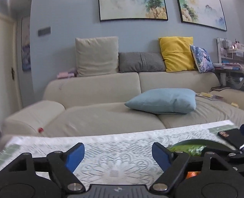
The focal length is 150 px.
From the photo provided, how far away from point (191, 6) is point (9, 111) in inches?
135.71

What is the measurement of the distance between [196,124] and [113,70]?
0.997 metres

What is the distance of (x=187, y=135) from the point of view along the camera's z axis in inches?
22.54

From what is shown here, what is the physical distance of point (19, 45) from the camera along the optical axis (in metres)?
2.310

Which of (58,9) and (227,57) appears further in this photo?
(227,57)

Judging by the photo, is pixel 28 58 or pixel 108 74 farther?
pixel 28 58

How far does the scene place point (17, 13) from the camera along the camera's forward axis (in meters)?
2.133

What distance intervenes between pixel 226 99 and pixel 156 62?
2.594 feet

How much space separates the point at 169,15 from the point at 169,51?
0.515 meters

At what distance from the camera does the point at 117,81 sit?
1.391 m

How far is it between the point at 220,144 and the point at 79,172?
0.432 metres

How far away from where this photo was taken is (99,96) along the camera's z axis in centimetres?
135.1

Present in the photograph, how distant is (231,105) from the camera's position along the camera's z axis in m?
0.917

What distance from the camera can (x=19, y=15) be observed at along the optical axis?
2176 millimetres

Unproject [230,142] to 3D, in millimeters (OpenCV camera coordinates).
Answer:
(433, 160, 432)

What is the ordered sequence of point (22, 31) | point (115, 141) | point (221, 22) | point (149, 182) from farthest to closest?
point (22, 31), point (221, 22), point (115, 141), point (149, 182)

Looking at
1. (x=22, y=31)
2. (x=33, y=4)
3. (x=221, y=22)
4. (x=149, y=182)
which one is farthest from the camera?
(x=22, y=31)

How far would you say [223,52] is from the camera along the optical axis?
5.047 ft

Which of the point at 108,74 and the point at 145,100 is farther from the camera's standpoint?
the point at 108,74

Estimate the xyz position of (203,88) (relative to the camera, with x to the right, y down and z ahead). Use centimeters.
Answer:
(90.8, -13.4, 142.2)

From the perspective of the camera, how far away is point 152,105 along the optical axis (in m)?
0.879

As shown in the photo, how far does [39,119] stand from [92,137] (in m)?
0.482

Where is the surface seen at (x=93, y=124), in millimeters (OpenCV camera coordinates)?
(-157, 140, 785)
